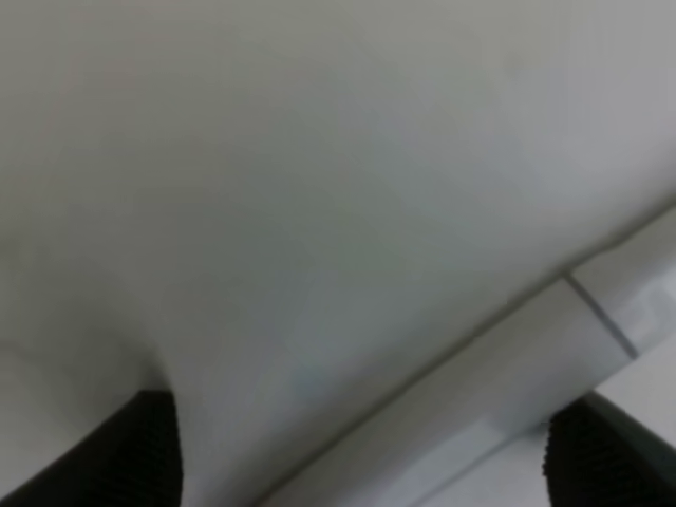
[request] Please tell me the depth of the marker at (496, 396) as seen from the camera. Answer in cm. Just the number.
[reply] 12.8
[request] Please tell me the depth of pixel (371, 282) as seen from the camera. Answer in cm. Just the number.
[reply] 11.5
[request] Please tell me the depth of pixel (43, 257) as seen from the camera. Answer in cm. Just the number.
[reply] 10.6
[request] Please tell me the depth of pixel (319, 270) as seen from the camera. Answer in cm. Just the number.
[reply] 11.3
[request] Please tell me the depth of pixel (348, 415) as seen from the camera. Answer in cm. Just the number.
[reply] 12.7
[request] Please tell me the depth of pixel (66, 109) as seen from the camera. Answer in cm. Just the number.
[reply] 9.7
